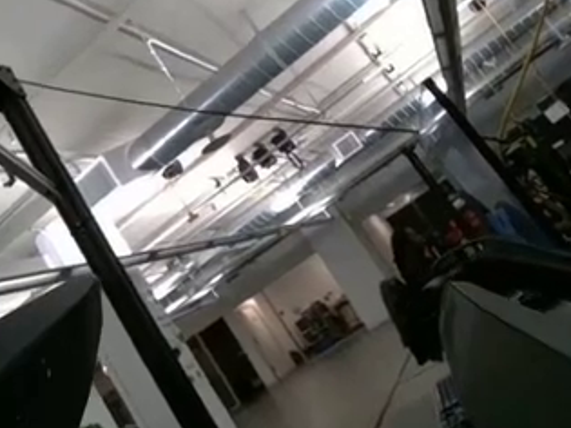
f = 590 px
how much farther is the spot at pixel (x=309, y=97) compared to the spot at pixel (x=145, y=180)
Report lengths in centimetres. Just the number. 120
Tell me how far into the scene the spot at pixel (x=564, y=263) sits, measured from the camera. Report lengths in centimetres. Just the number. 61
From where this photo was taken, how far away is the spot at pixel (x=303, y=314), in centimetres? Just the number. 540
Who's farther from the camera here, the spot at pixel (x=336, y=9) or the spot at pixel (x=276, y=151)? spot at pixel (x=276, y=151)
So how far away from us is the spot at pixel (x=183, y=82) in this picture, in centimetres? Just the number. 386
